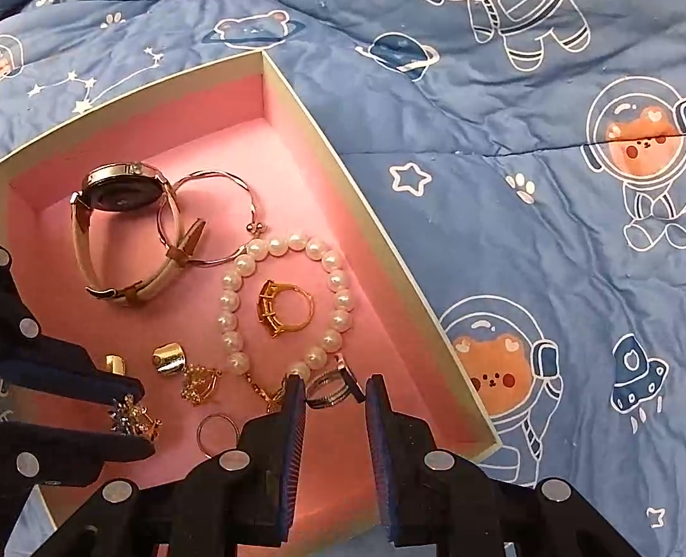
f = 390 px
The distance between the lens and the spot at pixel (448, 16) is 190 mm.
Measured from the camera, the closer of the spot at pixel (513, 530) and the spot at pixel (597, 379) is the spot at pixel (513, 530).
Measured in 3D, the distance from the spot at pixel (51, 268) to the spot at pixel (218, 419) is 116 mm.
Between the spot at pixel (313, 251) and the spot at pixel (218, 419), the one lying at greater depth is the spot at pixel (313, 251).
The scene depth at the spot at pixel (171, 252) is 151 mm.
Relative to the camera, the spot at pixel (51, 268) sits at a depth of 157 mm.
